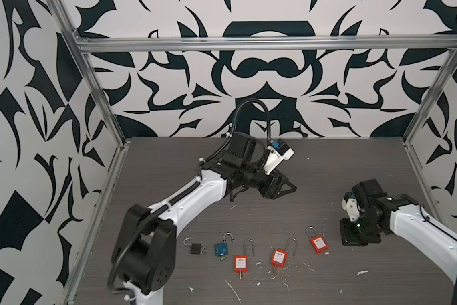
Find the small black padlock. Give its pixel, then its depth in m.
(194, 248), 0.940 m
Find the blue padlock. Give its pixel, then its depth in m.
(222, 248), 0.927 m
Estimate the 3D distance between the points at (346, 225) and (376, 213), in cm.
16.8
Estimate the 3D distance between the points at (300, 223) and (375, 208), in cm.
37.3
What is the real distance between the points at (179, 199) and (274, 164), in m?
0.302
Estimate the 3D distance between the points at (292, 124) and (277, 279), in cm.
62.8
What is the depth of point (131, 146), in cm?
124.4
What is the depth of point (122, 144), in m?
1.271
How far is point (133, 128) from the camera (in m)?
1.245
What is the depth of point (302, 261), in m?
0.920
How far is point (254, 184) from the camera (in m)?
0.776
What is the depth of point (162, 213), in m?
0.521
